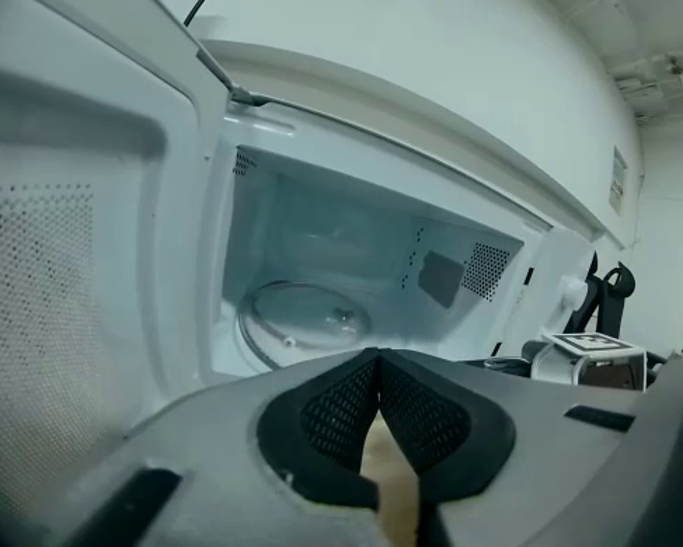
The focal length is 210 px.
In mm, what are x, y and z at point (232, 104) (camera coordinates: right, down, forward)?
(-72, -100, 102)

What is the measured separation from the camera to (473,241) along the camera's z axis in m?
0.25

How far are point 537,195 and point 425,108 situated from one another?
2.935 feet

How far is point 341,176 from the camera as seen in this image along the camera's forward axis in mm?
133

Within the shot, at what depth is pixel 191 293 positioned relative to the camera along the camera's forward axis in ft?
0.41

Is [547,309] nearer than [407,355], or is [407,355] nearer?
[407,355]

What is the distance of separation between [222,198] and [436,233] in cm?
32.4

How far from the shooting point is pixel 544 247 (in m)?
0.18

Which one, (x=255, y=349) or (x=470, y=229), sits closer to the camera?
(x=255, y=349)

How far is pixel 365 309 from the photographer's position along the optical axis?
0.36 meters

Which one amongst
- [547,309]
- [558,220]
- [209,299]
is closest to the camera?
[209,299]

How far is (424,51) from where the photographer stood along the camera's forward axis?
0.54 meters

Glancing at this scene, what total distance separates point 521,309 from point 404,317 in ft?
0.62

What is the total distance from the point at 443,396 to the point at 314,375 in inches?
1.99

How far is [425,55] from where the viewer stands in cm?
54.5

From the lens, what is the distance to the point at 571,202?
34.03 inches

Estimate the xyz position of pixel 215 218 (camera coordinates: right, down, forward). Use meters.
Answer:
(-0.082, -0.034, 0.127)
